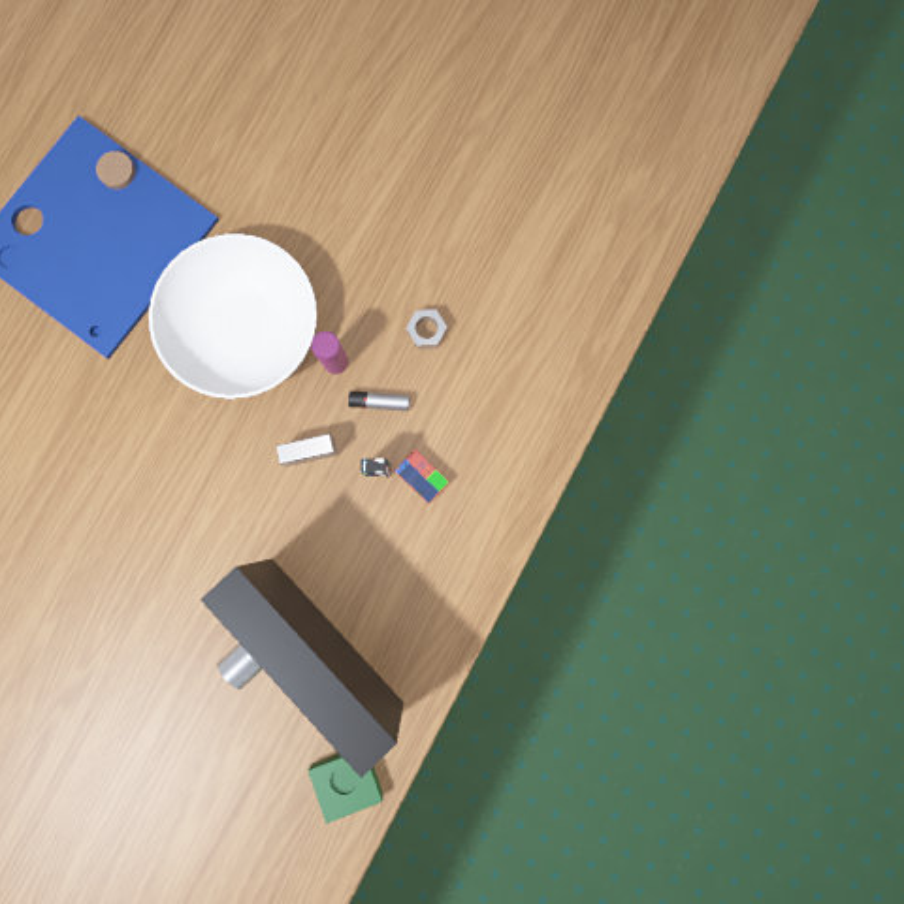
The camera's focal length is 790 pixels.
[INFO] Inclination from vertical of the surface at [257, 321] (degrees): 90
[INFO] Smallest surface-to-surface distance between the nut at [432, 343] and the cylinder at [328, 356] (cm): 7.1
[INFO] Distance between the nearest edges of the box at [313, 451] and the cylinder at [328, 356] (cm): 7.1
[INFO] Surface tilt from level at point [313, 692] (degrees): 0
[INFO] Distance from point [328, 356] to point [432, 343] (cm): 12.5
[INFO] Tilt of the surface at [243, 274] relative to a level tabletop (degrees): 34
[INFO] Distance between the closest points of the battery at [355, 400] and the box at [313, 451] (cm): 3.7
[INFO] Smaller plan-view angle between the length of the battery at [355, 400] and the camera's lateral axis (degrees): 4
